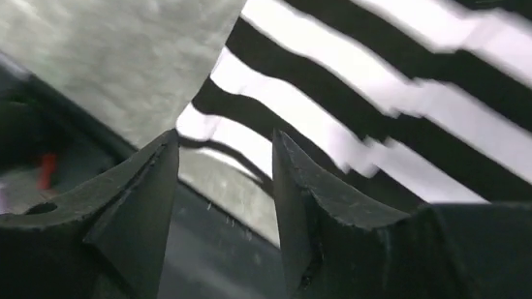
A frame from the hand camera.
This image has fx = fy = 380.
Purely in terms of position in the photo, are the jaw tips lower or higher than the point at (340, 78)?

lower

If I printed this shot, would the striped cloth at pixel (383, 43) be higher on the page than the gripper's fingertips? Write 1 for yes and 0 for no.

1

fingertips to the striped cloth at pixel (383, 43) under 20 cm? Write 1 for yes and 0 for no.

1

